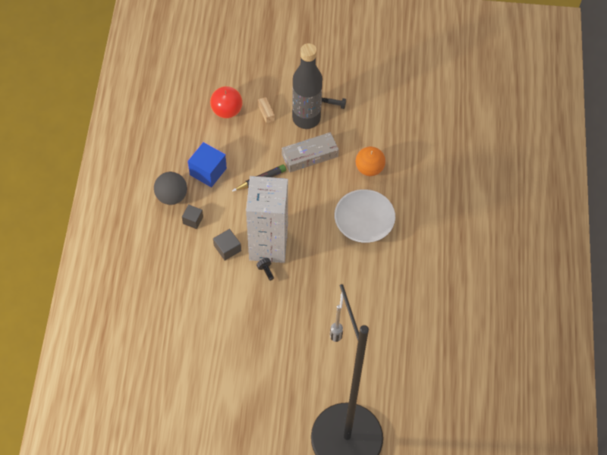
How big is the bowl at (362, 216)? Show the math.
Real span ~ 11.9 cm
Edges: (334, 216), (394, 216)
Span in the image = 394 - 334 = 60 px
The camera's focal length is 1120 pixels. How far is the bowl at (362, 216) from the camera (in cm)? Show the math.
Depth = focal length * real span / span in the image = 1120 * 11.9 / 60 = 222.1 cm
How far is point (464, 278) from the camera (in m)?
2.18
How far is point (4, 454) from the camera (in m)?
2.79
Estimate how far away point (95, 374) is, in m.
2.07
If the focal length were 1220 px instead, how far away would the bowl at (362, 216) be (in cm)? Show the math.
Depth = focal length * real span / span in the image = 1220 * 11.9 / 60 = 242.0 cm
